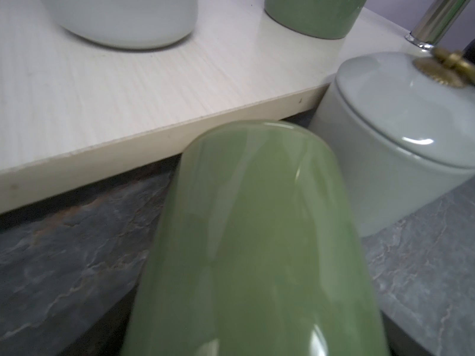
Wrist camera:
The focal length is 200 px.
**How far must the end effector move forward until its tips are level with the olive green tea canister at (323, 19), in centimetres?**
Roughly 11.7 centimetres ahead of the tips.

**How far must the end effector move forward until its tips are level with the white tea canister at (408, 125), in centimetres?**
Roughly 1.2 centimetres ahead of the tips.

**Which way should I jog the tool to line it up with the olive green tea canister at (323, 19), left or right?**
From what I can see, right.

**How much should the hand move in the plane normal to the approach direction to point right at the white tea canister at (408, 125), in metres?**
It's 0.063 metres to the right and 0.070 metres up.

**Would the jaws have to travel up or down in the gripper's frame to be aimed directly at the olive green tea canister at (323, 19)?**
Go up.

